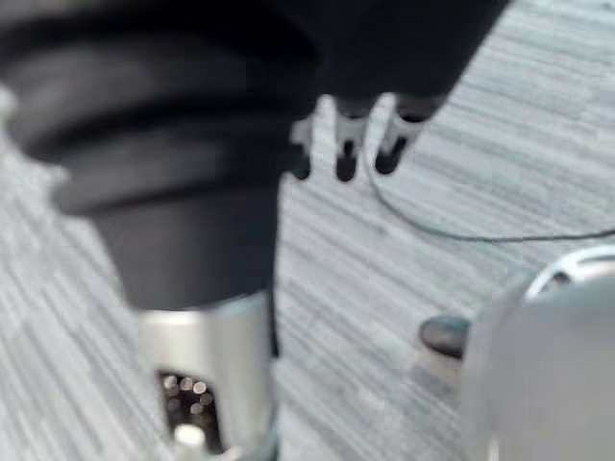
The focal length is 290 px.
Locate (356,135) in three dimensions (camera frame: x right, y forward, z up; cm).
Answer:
(2.7, 13.8, 5.1)

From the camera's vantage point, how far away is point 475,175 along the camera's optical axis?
619 mm

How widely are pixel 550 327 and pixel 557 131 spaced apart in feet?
2.185

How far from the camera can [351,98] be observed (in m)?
0.083

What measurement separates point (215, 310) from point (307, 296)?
0.595 metres

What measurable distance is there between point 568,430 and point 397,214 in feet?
1.755

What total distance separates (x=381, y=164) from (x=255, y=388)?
148 millimetres

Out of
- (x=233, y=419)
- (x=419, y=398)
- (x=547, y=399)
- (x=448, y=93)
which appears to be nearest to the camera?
(x=233, y=419)

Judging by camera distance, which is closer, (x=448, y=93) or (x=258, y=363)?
(x=258, y=363)

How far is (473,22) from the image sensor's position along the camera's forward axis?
0.059m

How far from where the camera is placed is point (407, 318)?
1.848ft

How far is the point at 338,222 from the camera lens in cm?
67.3

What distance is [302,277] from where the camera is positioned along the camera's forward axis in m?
0.658

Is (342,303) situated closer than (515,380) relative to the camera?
No

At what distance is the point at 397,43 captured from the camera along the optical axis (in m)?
0.063

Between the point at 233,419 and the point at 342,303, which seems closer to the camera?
the point at 233,419

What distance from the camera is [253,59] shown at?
4.4 centimetres

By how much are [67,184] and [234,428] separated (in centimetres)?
5.6

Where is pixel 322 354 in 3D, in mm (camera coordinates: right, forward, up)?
(47, 590, -231)

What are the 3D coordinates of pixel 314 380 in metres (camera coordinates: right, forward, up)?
(0.030, 0.578, -0.278)

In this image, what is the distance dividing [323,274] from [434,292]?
0.227 meters

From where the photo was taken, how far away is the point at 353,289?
614 millimetres

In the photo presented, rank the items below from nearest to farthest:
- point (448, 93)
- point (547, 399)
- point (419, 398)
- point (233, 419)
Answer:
point (233, 419)
point (448, 93)
point (547, 399)
point (419, 398)
